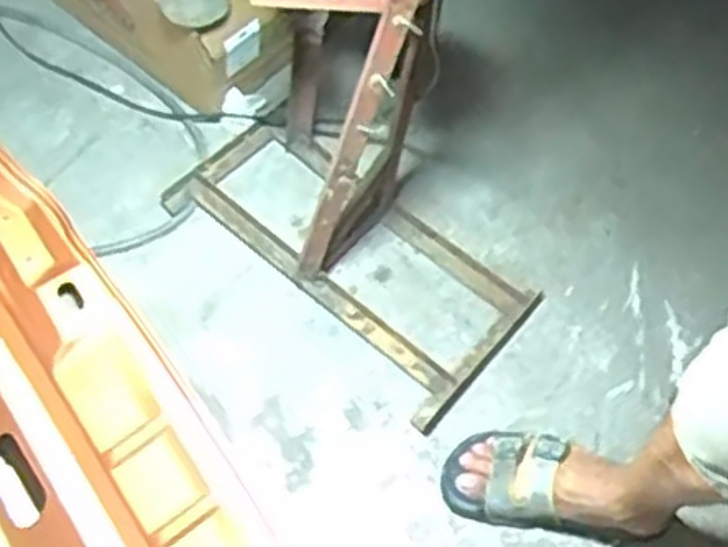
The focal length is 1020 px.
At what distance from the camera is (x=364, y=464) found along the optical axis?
1.224 m

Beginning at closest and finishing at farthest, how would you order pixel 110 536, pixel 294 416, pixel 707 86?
pixel 110 536, pixel 294 416, pixel 707 86

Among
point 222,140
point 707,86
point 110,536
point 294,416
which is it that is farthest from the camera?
point 707,86

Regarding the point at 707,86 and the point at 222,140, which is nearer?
the point at 222,140

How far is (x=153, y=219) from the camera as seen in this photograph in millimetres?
1355

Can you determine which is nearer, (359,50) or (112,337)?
(112,337)

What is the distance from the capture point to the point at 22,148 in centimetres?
141.8

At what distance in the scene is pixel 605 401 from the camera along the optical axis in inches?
50.49

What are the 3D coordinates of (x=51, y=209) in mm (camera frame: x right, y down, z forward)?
(-321, -66, 1046)

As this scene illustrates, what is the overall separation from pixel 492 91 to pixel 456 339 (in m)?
0.424

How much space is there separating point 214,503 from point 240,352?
1.292 feet

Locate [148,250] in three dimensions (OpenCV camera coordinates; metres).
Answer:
(-0.281, -0.031, 1.332)

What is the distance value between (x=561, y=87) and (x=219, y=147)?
540 millimetres

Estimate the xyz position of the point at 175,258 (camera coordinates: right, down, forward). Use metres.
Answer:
(-0.247, -0.020, 1.330)

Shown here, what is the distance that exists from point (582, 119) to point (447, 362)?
0.478m

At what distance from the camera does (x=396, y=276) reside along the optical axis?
1361 mm

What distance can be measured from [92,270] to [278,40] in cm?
55.2

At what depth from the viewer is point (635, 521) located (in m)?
1.126

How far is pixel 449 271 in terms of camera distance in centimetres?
136.4

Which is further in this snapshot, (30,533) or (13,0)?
(13,0)

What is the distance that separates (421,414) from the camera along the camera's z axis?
125.3 centimetres

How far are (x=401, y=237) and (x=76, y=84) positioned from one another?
0.521 meters

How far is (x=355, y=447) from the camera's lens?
1.237 m
